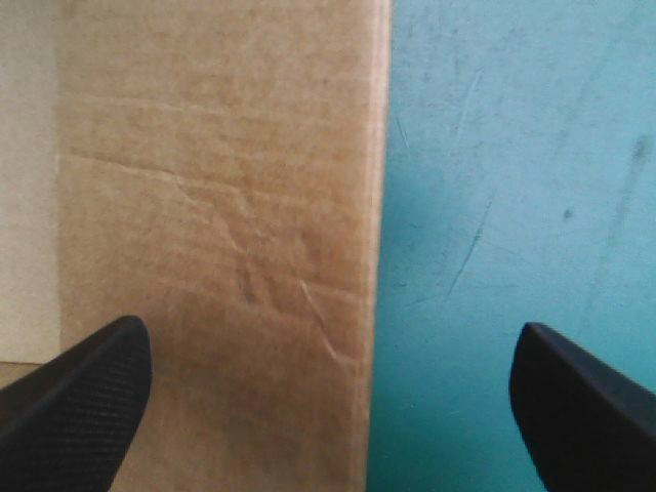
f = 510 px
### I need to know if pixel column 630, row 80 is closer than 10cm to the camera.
No.

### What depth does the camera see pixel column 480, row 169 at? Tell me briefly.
It's roughly 20cm from the lens.

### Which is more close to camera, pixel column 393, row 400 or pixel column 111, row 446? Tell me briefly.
Pixel column 111, row 446 is nearer.

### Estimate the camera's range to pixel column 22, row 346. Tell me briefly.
I'd estimate 21cm.

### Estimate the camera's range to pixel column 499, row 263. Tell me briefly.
That's 21cm.

